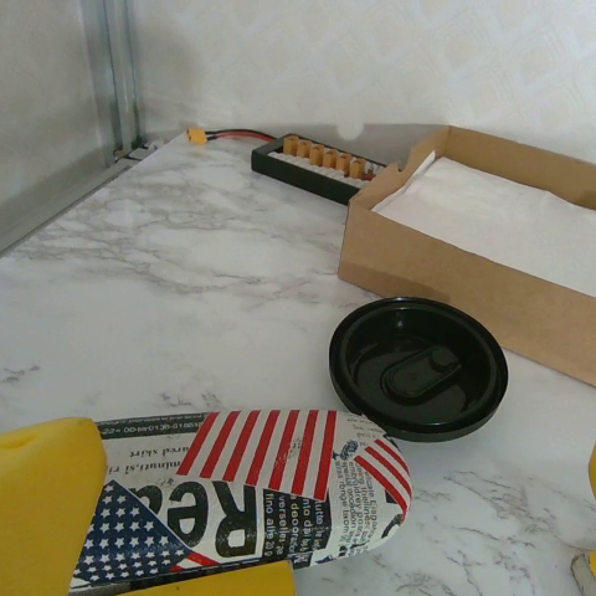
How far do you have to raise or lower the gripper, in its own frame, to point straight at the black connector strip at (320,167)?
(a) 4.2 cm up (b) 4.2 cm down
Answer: b
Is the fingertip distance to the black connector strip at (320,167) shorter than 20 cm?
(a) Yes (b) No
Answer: b
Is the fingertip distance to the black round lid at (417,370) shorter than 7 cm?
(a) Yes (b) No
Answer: b
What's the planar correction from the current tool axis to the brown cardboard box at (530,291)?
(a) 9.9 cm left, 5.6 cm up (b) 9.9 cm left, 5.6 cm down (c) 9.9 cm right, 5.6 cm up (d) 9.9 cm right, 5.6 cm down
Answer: d
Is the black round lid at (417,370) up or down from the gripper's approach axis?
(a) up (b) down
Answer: b
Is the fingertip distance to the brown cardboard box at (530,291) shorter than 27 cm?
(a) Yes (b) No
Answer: a
